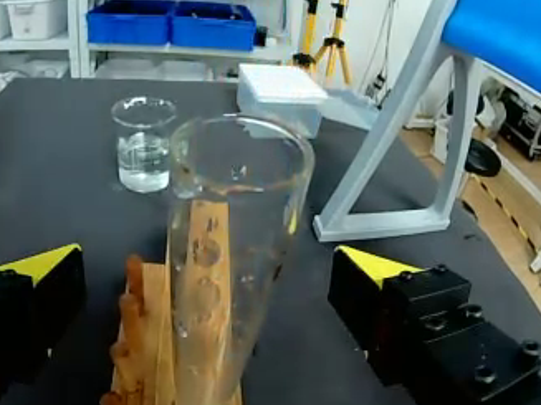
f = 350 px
**Question:** what is distance of pixel (146,152) to the camera
Give it in m.
**Answer:** Maybe 0.317 metres.

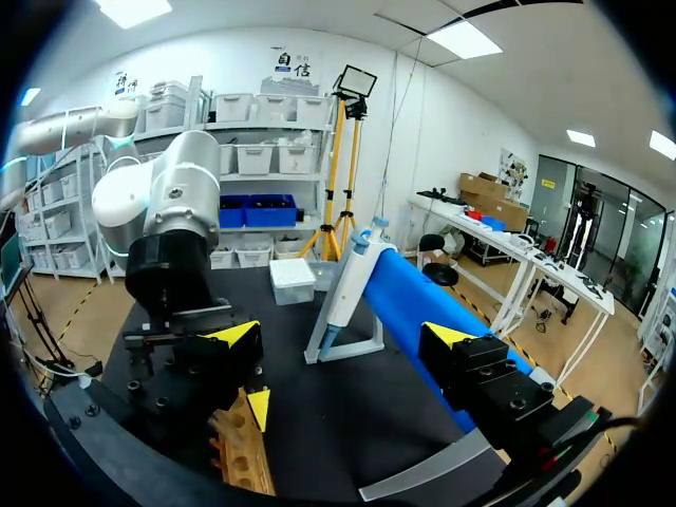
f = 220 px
**Question:** what is distance of pixel (308,179) to the camera
Give it in m.
**Answer:** Maybe 1.699 metres.

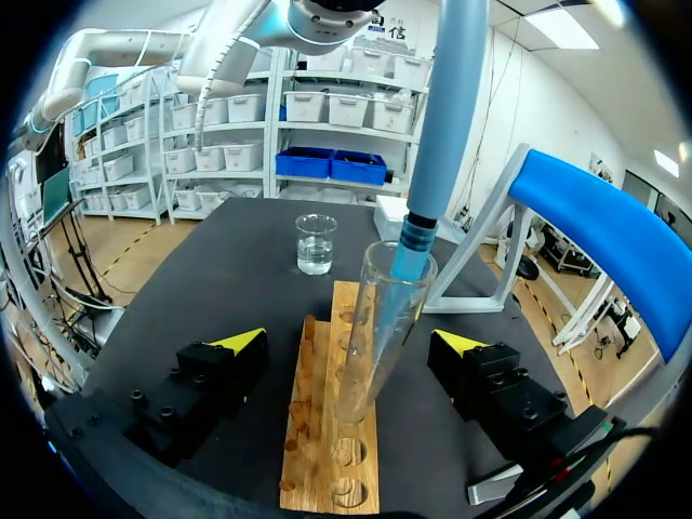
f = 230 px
**Question:** what is distance of pixel (263,308) to the camera
Give it in m.
**Answer:** Maybe 0.296 metres.

